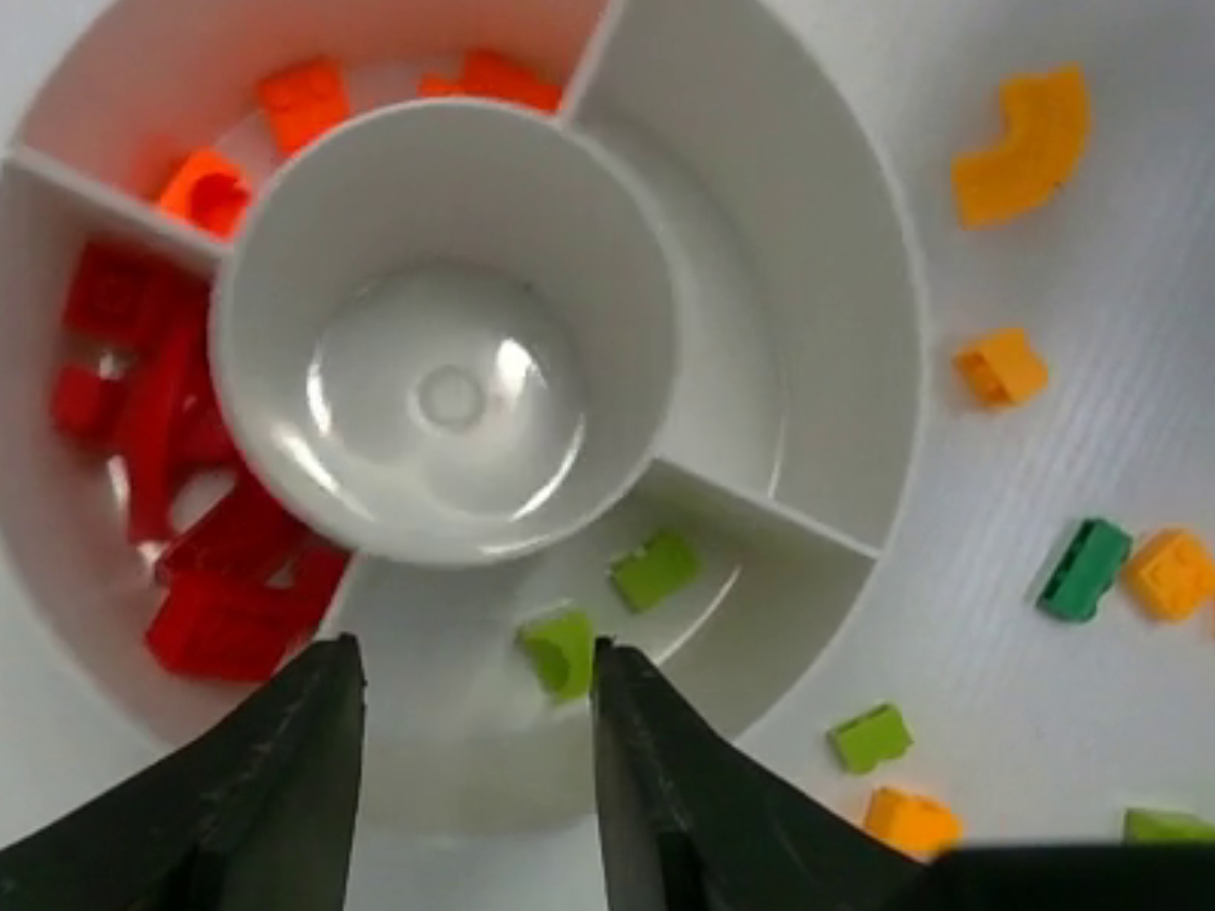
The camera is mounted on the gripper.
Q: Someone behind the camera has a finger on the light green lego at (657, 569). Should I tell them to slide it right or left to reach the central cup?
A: Left
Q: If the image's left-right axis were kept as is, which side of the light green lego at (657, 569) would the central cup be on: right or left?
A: Left
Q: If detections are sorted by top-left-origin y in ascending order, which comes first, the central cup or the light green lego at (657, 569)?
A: The central cup
